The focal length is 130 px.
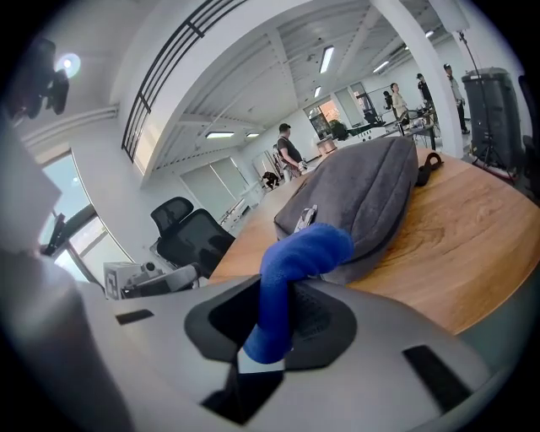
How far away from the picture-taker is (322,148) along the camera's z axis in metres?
4.807

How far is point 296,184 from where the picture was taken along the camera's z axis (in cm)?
86.2

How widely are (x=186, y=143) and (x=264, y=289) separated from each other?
400.0cm

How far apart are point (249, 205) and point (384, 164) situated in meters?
4.847

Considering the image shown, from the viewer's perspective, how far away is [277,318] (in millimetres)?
84

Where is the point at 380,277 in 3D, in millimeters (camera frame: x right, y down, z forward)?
(186, 110, 164)

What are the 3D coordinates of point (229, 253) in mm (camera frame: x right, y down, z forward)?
(-192, 195, 573)

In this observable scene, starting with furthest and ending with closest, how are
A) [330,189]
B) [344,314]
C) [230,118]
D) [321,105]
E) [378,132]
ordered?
1. [321,105]
2. [230,118]
3. [378,132]
4. [330,189]
5. [344,314]

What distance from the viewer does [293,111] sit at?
14.479ft

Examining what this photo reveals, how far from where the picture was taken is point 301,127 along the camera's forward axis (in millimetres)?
4649

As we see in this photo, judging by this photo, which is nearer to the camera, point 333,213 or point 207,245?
point 333,213

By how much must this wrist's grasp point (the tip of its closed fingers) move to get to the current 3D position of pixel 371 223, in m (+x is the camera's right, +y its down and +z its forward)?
(0.164, -0.036, 0.062)

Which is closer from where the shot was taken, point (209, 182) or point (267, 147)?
point (209, 182)

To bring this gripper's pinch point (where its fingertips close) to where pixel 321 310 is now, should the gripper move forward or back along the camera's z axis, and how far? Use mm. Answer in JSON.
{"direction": "back", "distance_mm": 47}

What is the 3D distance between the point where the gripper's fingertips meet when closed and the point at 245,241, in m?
0.494

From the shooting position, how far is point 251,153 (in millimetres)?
5164

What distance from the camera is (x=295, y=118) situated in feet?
14.840

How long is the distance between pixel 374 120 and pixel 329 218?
521.7cm

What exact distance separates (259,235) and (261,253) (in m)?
0.129

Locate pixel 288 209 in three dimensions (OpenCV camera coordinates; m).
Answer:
(0.050, -0.007, 0.346)

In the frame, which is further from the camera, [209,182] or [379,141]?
[209,182]

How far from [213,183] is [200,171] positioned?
629 mm

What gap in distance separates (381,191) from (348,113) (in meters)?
5.604

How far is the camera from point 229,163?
5183 millimetres

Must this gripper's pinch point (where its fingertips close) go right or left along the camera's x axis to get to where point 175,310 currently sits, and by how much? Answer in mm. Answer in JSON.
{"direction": "left", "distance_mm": 39}

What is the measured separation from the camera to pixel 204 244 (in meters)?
0.866

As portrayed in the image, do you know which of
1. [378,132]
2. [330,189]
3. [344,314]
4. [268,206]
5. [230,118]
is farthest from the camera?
[230,118]
